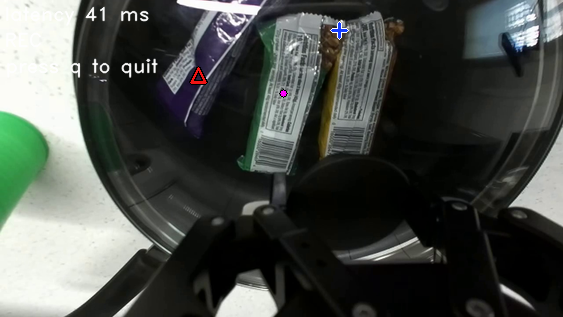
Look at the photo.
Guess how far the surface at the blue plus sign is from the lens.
about 20.3 centimeters
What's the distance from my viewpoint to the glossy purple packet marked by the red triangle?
about 19.9 centimeters
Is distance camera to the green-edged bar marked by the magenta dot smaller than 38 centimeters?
yes
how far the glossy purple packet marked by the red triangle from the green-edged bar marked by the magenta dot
about 5.6 centimeters
